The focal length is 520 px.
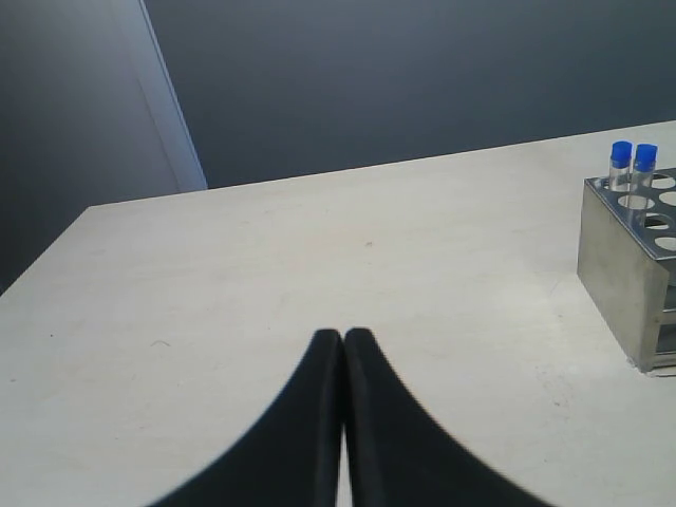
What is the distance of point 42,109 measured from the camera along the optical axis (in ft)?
3.291

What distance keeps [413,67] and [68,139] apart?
68.0cm

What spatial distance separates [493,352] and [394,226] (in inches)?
8.38

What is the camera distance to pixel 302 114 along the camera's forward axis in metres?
1.003

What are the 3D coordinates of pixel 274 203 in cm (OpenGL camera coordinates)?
(-8.0, 3.5, -67.0)

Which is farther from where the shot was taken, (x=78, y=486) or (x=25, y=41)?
(x=25, y=41)

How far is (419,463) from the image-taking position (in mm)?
67

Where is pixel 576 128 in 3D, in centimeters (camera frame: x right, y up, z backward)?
(46.4, 19.7, -101.4)

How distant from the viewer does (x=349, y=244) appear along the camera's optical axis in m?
0.551

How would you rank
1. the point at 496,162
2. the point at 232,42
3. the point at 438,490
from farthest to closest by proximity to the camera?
1. the point at 232,42
2. the point at 496,162
3. the point at 438,490

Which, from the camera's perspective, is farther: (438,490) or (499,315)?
(499,315)

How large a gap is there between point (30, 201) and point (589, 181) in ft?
3.534

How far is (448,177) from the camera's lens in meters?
0.650

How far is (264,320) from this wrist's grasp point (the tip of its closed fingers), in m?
0.352

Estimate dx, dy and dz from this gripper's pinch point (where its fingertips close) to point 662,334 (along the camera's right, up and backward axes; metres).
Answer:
(0.205, -0.034, -0.213)

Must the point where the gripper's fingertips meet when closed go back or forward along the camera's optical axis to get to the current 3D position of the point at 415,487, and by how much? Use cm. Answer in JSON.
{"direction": "back", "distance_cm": 5.9}

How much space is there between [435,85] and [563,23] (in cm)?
23.5

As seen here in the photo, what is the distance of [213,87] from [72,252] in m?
0.453

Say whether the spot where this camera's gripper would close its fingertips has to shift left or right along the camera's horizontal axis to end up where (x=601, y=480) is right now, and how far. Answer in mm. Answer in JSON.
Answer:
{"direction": "right", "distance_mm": 143}

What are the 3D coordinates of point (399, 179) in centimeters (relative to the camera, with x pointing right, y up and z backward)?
(8.2, 6.6, -67.0)

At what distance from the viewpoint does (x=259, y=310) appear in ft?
1.567

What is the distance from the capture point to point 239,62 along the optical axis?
951 mm

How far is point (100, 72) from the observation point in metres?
0.955

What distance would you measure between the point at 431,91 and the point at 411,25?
4.95 inches

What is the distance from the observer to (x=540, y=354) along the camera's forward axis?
14.72 inches

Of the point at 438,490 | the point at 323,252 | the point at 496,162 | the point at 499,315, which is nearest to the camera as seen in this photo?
the point at 438,490

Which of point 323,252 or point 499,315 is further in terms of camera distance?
point 323,252
